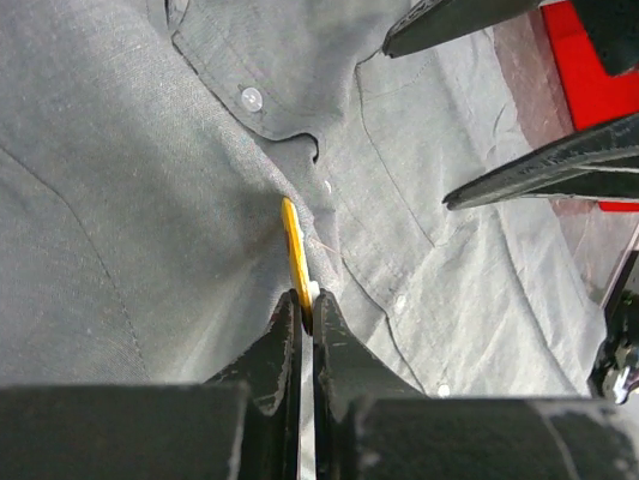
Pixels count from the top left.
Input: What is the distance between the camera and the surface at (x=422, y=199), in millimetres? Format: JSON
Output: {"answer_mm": 317}
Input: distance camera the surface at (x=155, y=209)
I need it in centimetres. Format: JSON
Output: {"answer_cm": 17.9}
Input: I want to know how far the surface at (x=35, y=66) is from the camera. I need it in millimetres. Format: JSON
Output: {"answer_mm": 156}
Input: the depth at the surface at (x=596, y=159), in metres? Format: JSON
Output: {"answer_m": 0.132}
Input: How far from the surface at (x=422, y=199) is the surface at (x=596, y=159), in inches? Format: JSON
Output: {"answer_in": 7.3}
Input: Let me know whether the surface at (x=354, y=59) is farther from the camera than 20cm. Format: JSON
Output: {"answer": true}
